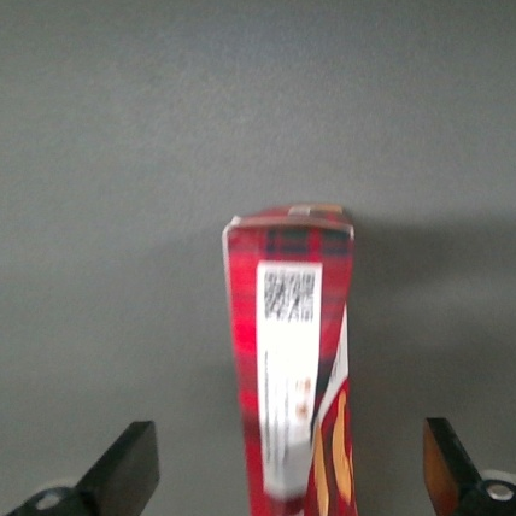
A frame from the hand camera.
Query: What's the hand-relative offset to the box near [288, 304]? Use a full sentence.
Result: Expressed in the hand's own frame, the displacement to the box near [288, 304] is 0.002 m right, 0.046 m up and 0.012 m back.
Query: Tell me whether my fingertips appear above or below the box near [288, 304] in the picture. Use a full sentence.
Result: In the picture, the fingertips are below the box near [288, 304].
